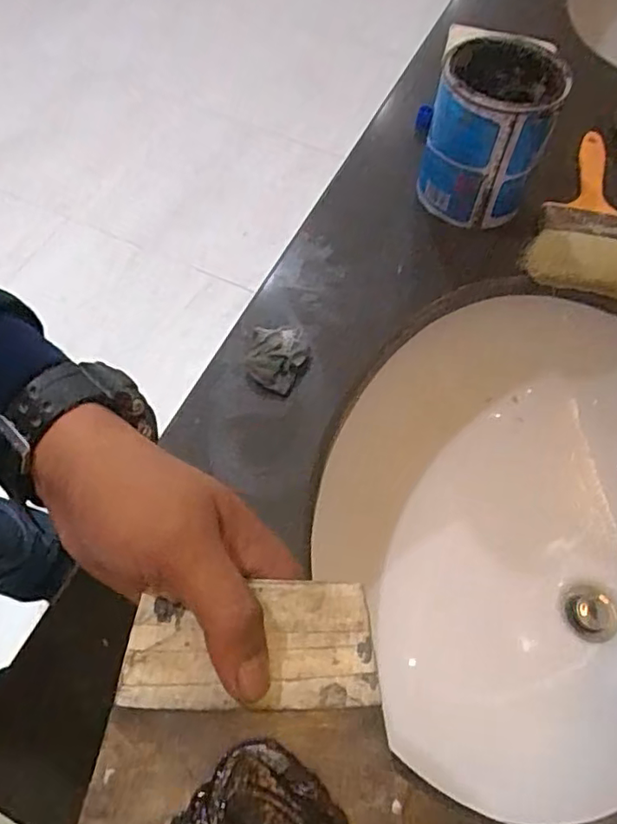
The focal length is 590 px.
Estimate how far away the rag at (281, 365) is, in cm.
49.8
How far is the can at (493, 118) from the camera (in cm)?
55.9
